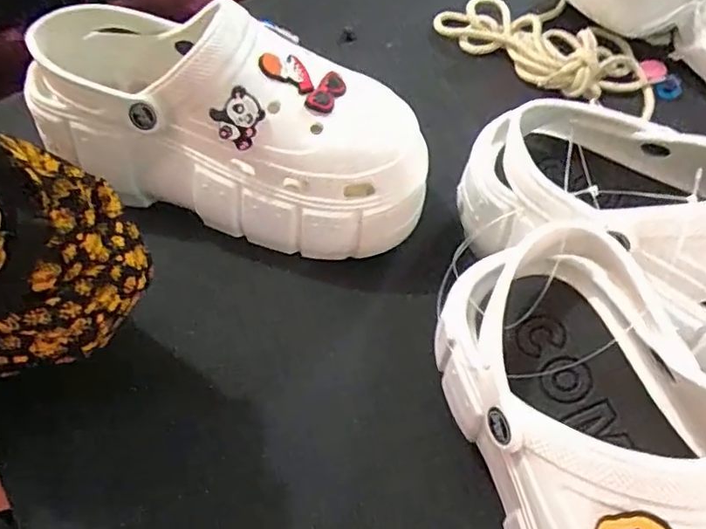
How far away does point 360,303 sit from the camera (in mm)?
366

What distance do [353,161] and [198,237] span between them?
128mm

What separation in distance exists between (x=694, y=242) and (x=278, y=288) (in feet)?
0.757

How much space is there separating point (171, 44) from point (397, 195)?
18.1cm

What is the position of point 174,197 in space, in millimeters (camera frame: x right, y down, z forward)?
(-116, -43, 375)

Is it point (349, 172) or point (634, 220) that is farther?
point (349, 172)

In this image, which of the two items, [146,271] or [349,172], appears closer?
[146,271]

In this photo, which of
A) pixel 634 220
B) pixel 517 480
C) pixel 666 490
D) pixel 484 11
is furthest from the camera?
pixel 484 11

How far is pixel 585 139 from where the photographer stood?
1.158ft

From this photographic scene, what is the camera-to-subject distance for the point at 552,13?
0.513 meters

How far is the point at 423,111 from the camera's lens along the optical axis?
536 mm

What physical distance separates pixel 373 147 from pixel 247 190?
0.080 m

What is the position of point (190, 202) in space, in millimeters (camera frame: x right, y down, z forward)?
(-104, -40, 371)

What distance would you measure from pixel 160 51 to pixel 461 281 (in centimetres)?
25.0

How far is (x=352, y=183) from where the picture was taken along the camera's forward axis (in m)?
0.326

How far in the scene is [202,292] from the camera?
0.366 metres

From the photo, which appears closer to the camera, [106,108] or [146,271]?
[146,271]

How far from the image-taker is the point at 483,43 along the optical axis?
48.8 centimetres

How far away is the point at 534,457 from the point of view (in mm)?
235

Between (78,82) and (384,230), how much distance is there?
0.195 m

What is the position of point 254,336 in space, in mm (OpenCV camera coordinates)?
(-60, 44, 352)

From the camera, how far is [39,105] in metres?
0.349

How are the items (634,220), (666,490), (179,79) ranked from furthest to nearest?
(179,79)
(634,220)
(666,490)
